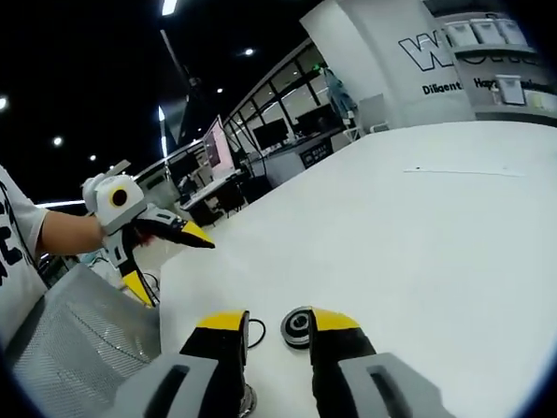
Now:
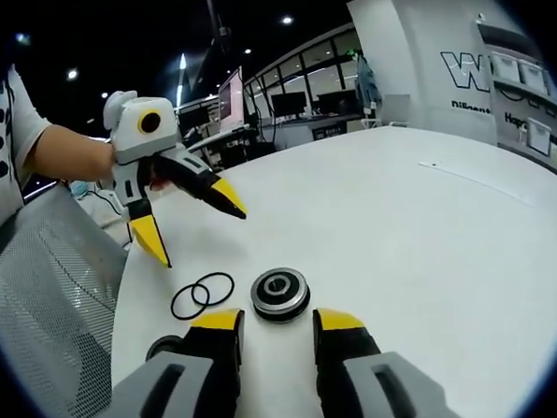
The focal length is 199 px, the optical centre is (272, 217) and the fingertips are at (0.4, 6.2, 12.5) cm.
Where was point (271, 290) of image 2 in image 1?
[296, 326]
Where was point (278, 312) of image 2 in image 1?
[305, 341]
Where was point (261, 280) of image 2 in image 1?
[287, 319]
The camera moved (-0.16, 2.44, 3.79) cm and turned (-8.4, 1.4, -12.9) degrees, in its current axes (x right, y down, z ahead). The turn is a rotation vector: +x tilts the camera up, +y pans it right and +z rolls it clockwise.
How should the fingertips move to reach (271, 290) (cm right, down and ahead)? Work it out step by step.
Same point in image 1: (296, 326)
Lens distortion: too large to triangulate
Depth by eye ≈ 13.5 cm
Right of the camera ≈ -0.1 cm
Down from the camera ≈ 5.2 cm
Offset = (right, down, depth) − fingertips = (-0.1, 5.2, 13.5) − (0.4, 6.2, 12.5) = (-0.5, -1.0, 1.0) cm
Would closing now pinch that exact spot? maybe
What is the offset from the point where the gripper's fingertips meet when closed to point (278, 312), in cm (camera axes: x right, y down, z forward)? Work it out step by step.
Same point in image 1: (305, 341)
Lens distortion: too large to triangulate
Depth by eye ≈ 12.3 cm
Right of the camera ≈ 0.4 cm
Down from the camera ≈ 6.4 cm
Offset = (right, down, depth) − fingertips = (0.4, 6.4, 12.3) − (0.4, 6.2, 12.5) = (0.0, 0.2, -0.2) cm
Would closing now pinch that exact spot? yes
